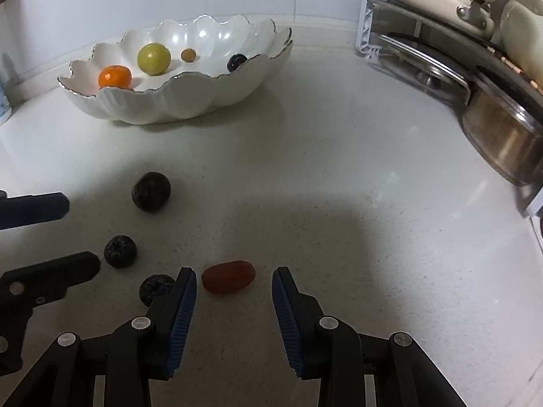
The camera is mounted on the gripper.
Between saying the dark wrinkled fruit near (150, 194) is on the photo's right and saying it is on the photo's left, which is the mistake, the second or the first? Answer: the first
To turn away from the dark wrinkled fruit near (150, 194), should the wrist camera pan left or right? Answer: right
